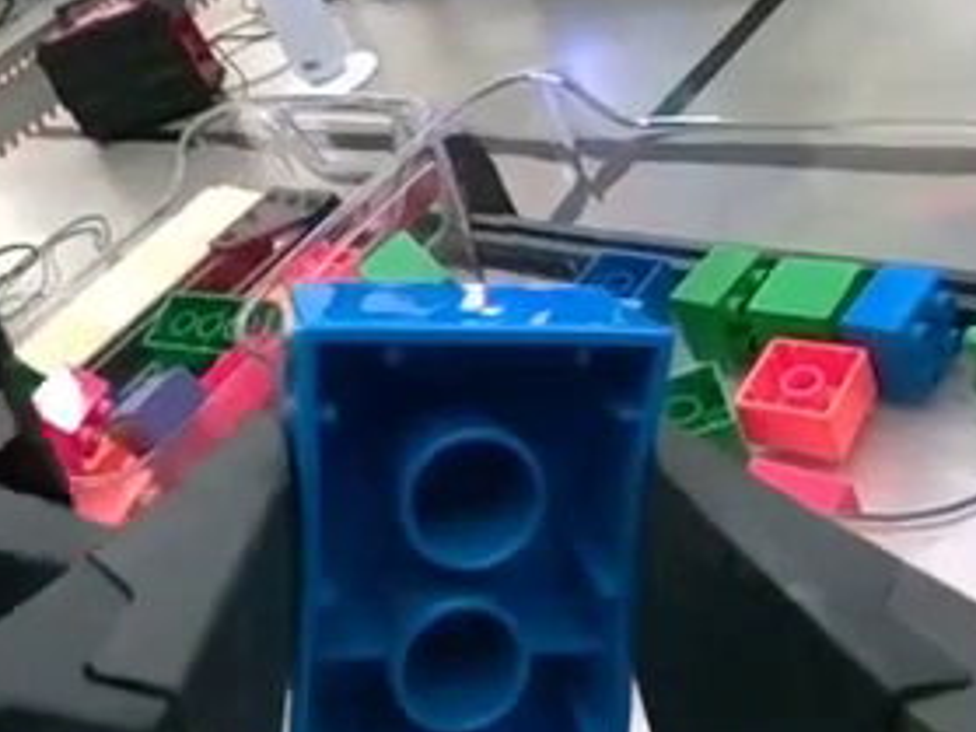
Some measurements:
Prompt: To slide the blue block at pixel column 897, row 320 toward the centre of the photo, which side of it should I push, right or left?
Response: right

Prompt: In a horizontally mirrored copy of this shot, the green block at pixel column 711, row 299 sits on which side of the blue block at pixel column 897, row 320, left or right?
Response: right

